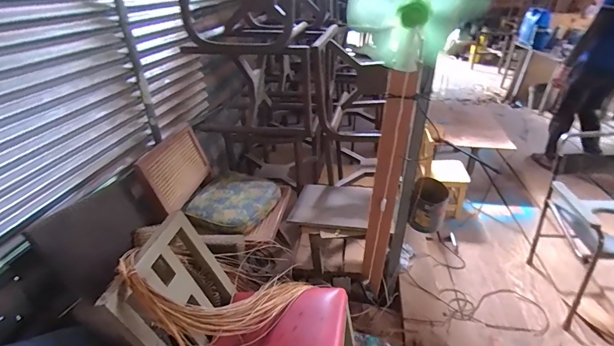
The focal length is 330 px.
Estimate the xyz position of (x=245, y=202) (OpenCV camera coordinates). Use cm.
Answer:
(-32.1, 15.3, 172.2)

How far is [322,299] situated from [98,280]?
97.1 cm

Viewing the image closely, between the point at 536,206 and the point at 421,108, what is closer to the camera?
the point at 421,108

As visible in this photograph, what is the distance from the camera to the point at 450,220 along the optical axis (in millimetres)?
2254

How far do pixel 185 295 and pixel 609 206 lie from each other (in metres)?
1.98

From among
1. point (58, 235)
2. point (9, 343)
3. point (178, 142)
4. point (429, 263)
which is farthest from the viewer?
point (429, 263)

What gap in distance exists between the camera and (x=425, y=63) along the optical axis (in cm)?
118.6

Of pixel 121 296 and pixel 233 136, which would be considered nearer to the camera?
pixel 121 296

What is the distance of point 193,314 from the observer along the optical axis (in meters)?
0.96

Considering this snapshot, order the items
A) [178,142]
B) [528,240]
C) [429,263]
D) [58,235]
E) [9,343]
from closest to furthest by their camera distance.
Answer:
[9,343] < [58,235] < [178,142] < [429,263] < [528,240]

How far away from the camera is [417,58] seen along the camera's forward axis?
3.764 ft

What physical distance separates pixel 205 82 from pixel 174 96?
1.287 feet

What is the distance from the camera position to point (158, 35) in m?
1.67

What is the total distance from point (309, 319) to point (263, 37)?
6.278 feet

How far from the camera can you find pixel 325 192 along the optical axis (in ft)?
6.33

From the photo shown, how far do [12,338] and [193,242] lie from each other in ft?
2.26

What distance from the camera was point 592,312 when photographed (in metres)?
1.60

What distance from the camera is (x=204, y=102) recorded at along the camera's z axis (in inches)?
92.22

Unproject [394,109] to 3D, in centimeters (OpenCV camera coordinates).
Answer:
(32.9, -23.8, 125.2)

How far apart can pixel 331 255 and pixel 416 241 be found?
518 millimetres

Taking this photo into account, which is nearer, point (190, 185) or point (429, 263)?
point (190, 185)

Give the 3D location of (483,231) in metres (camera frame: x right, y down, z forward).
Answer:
(1.144, 0.379, 2.155)

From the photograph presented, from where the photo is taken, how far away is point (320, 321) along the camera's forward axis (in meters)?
1.15
